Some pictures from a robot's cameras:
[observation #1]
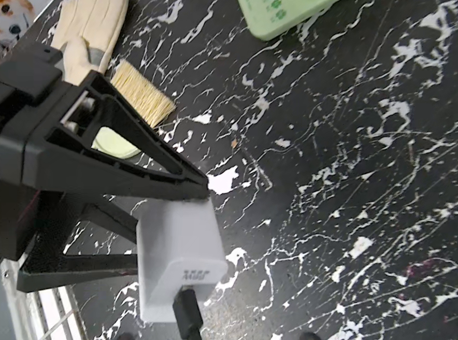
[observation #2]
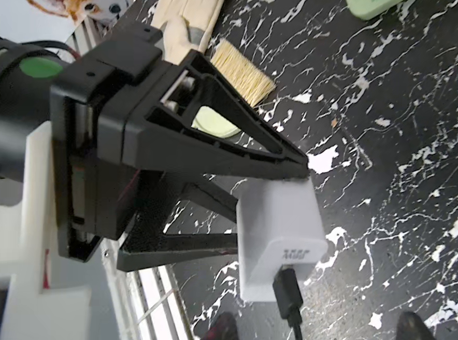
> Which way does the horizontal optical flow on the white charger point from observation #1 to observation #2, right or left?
Right
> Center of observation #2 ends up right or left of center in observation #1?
Left
